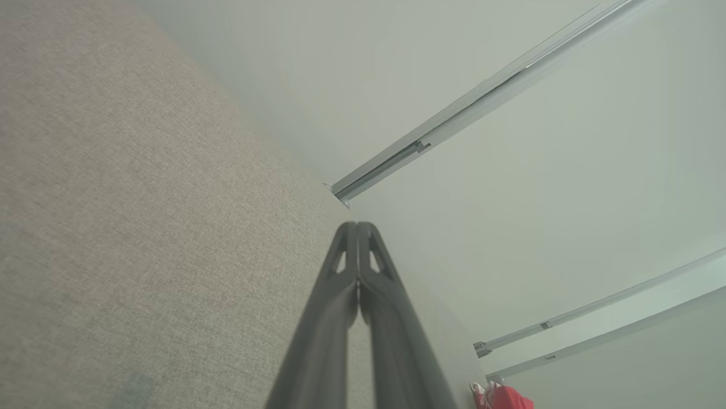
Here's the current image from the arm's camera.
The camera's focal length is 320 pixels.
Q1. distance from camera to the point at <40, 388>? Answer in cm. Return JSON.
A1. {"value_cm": 12.4}

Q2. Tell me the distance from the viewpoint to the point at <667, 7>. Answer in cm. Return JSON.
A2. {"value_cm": 62.1}

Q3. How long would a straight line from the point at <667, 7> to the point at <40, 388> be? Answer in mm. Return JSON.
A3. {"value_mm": 1040}

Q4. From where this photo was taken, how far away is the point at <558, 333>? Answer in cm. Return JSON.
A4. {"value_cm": 126.2}

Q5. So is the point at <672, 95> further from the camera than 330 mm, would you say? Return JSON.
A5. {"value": true}

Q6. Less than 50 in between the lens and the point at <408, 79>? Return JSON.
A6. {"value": true}

